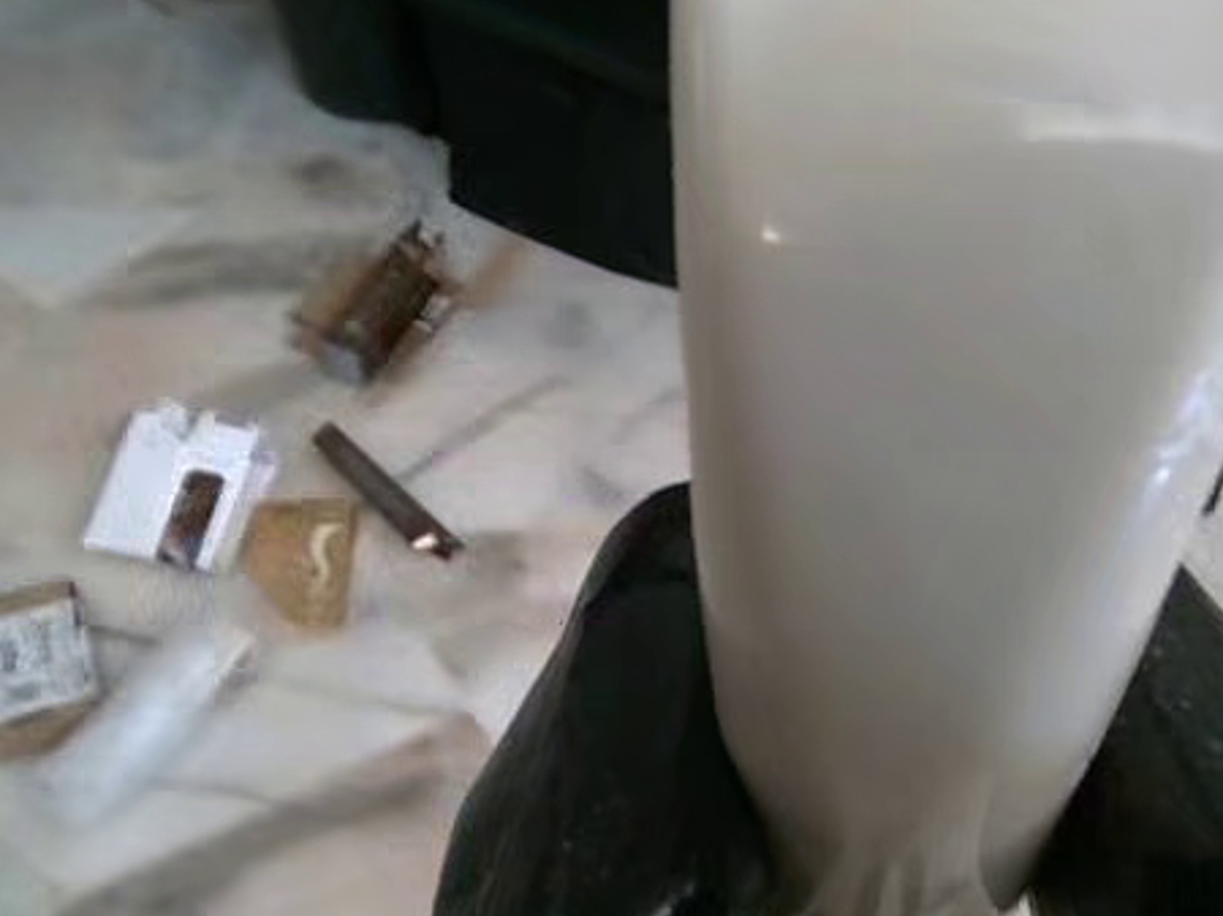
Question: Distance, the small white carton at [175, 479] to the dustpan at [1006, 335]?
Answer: 100.1 centimetres.

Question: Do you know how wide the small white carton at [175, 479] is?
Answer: 12.7 centimetres.

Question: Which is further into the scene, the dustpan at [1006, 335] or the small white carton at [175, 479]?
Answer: The small white carton.

